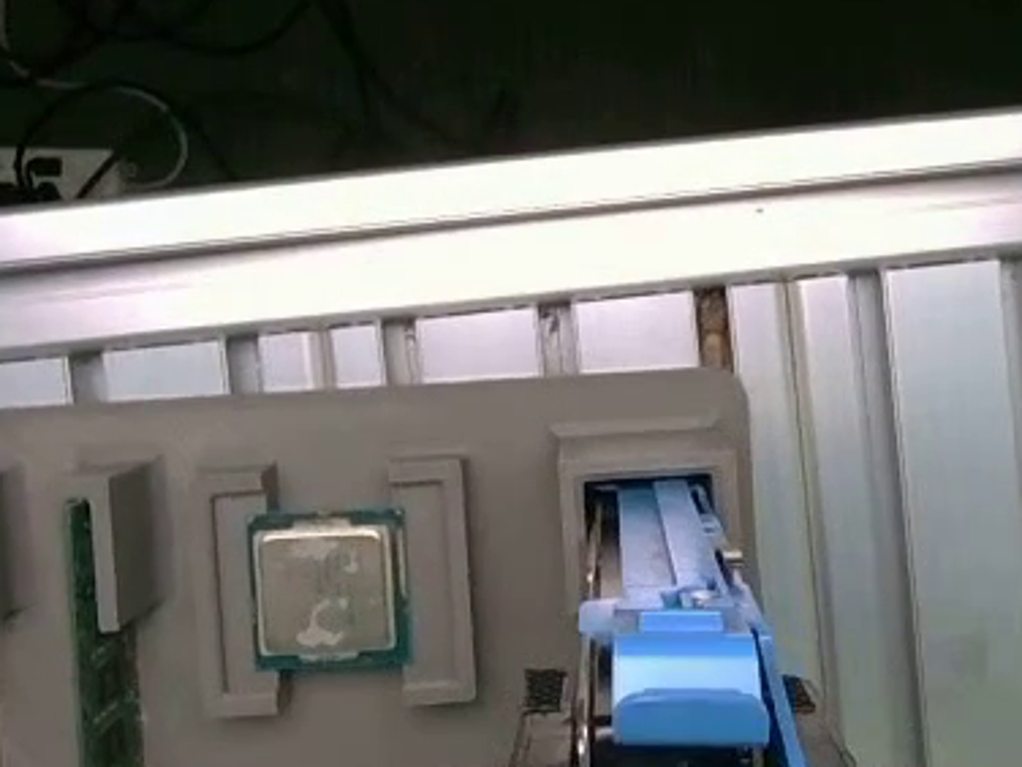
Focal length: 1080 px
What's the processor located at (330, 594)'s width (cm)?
Looks like 3.6 cm.
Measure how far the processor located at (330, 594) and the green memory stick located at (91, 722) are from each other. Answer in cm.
Straight line: 5.9 cm.
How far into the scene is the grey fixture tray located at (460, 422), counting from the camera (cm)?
26.5 cm or so.
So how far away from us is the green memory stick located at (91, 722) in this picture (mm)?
Around 242 mm.
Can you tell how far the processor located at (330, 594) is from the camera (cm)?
About 25.2 cm from the camera.
